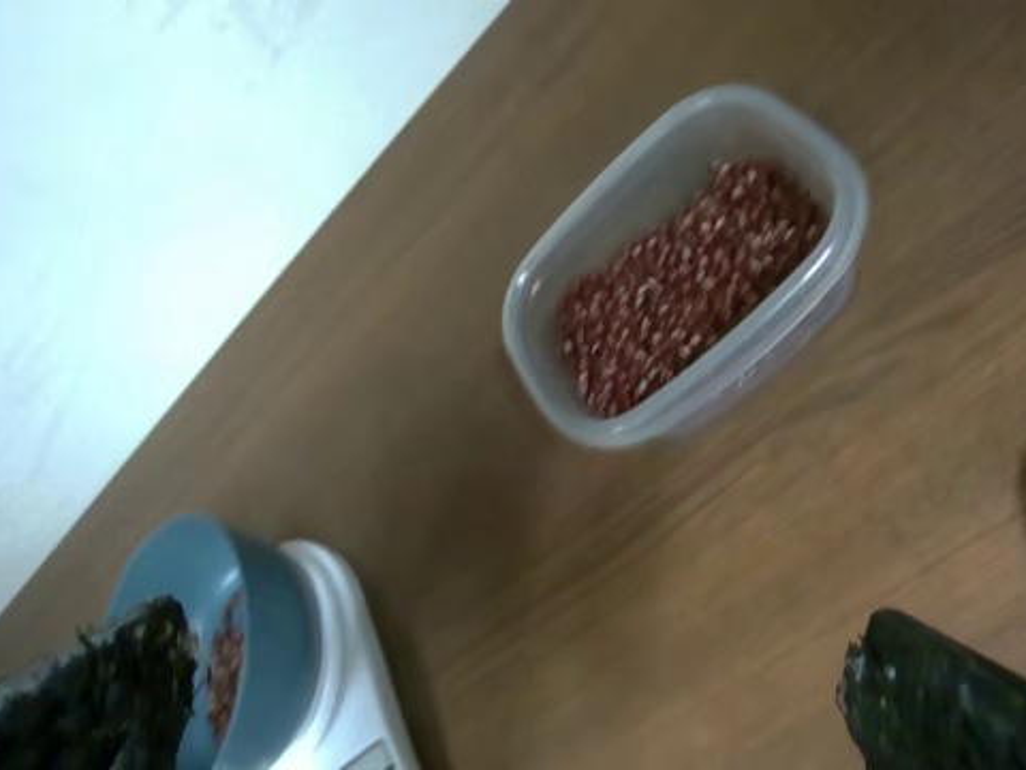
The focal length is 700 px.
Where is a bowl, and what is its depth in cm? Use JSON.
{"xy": [729, 125], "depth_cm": 31.1}
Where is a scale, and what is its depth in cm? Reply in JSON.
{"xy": [353, 736], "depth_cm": 39.6}
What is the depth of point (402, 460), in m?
0.471
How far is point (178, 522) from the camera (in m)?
0.426
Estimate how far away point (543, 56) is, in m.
0.505
